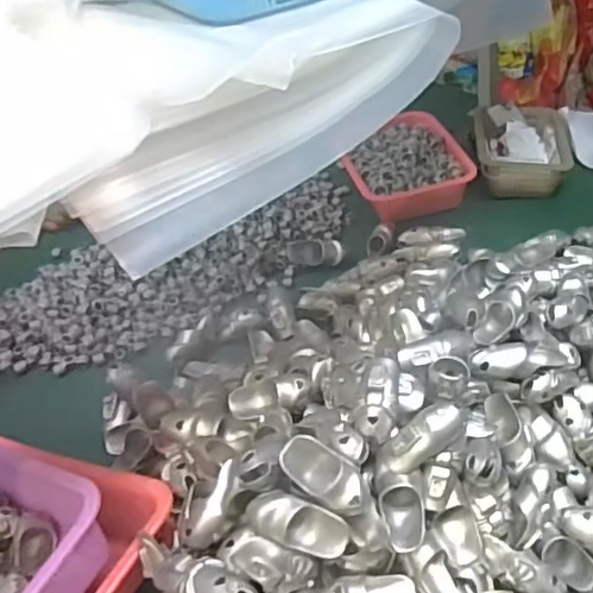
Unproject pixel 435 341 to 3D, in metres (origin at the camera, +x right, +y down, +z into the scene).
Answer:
(0.146, 0.047, 0.702)

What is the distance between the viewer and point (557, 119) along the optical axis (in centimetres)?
116.2

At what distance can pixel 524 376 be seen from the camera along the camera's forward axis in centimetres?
67.9

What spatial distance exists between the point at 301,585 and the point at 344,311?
16.69 inches

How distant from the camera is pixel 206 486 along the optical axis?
675 millimetres

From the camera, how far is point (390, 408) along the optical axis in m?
0.623

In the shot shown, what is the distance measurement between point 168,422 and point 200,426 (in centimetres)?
3.3

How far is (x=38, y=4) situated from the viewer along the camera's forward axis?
51.8 centimetres

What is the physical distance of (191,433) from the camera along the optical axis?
0.730m

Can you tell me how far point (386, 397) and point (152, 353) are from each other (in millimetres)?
471

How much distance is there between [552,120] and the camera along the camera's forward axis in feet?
3.839

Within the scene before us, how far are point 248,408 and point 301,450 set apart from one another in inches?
6.18

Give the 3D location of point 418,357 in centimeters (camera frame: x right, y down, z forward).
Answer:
(12.5, 6.1, 68.8)

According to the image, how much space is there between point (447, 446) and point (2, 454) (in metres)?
0.436

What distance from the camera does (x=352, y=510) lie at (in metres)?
0.571

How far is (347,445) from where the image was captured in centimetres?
61.4

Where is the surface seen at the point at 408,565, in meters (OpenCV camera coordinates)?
(0.100, 0.236, 0.600)
